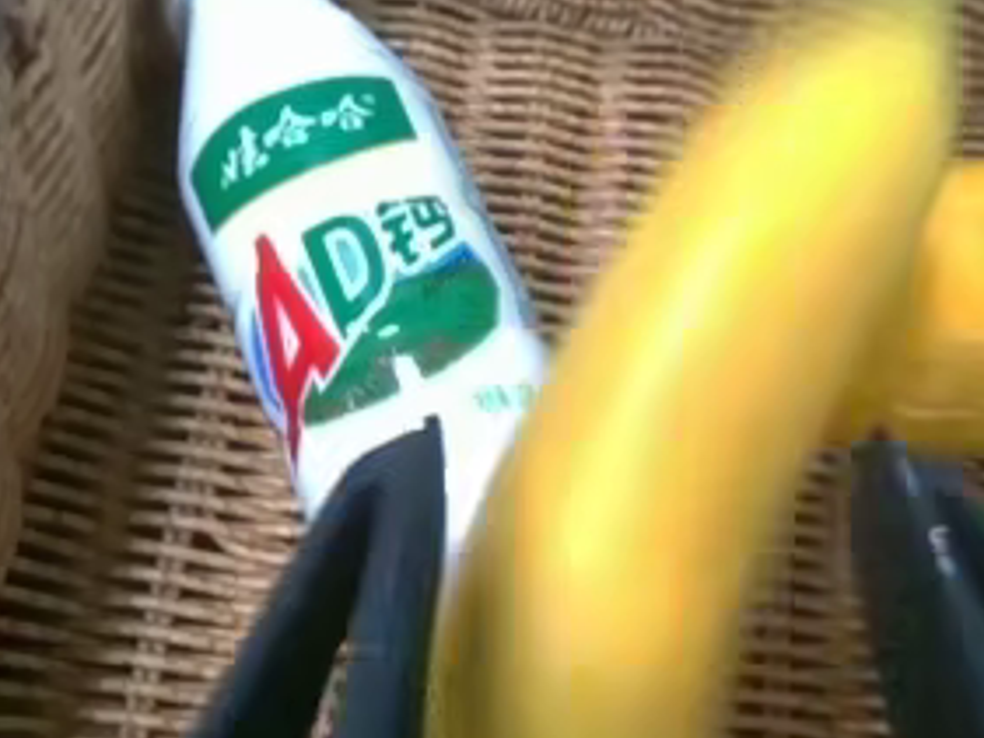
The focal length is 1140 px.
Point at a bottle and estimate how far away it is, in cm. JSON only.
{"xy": [365, 271], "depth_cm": 18.5}
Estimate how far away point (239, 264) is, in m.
0.195
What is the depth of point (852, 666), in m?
0.227
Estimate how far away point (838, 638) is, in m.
0.228
